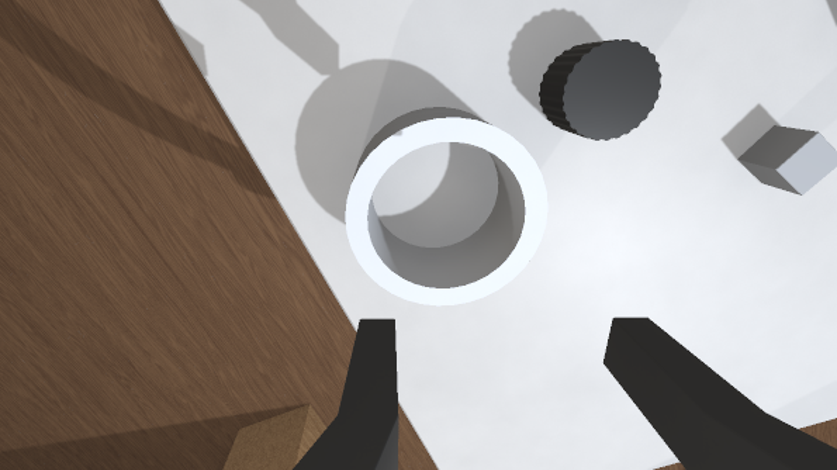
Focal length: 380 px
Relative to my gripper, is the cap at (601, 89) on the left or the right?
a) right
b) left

a

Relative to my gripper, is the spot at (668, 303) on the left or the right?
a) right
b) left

a

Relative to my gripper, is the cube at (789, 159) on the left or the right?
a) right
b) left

a

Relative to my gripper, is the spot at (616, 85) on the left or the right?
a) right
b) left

a

